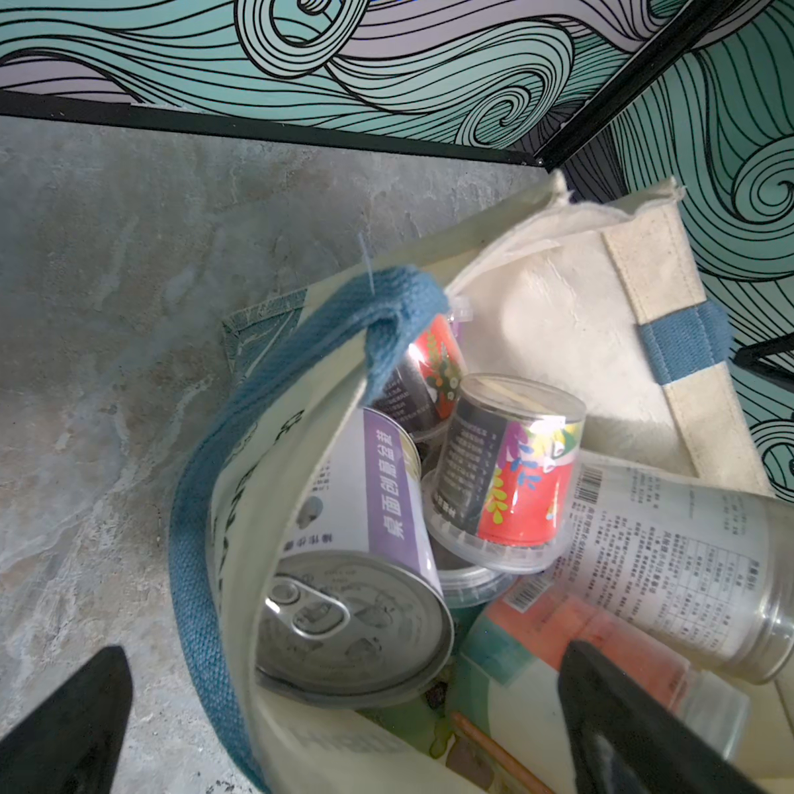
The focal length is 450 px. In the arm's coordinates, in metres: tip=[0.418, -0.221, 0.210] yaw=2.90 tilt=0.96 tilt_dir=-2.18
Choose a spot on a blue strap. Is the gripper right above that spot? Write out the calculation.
Blue strap: pixel (690, 337)
Going straight down, the gripper lands at: (188, 625)
Error right in the picture ≈ 0.228 m
Error up in the picture ≈ 0.142 m
Picture right, in the arm's axes = (cos(yaw), sin(yaw)) = (cos(2.90), sin(2.90)) = (-0.971, 0.239)
Picture up, in the arm's axes = (-sin(yaw), cos(yaw)) = (-0.239, -0.971)
Move = error right × picture right + error up × picture up = 0.228 × (-0.971, 0.239) + 0.142 × (-0.239, -0.971) = (-0.255, -0.083) m
Goal = tip + move = (0.418, -0.221) + (-0.255, -0.083) = (0.163, -0.304) m
Length of the move = √((-0.255)² + (-0.083)²) = 0.268 m
Lined up (within 0.02 m)? 0.268 ≥ 0.02, so no
